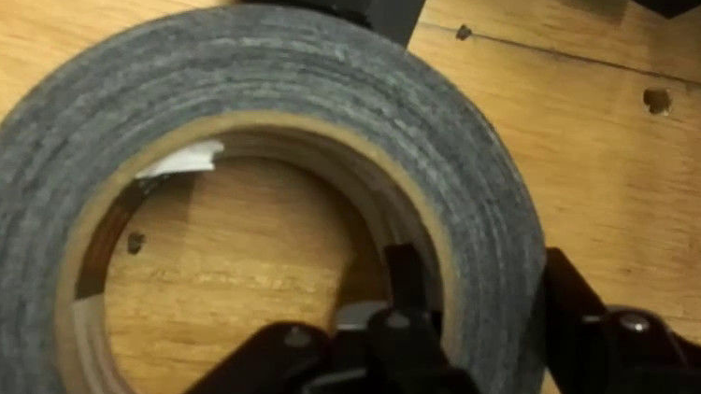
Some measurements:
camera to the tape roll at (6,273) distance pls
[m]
Approx. 0.131 m

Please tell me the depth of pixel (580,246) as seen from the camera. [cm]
Approx. 21.2 cm

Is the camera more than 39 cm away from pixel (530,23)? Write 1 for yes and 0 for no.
0

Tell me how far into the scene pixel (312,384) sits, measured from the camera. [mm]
Approx. 114 mm

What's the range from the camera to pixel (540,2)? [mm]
Approx. 215 mm

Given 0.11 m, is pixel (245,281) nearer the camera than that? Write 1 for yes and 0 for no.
0

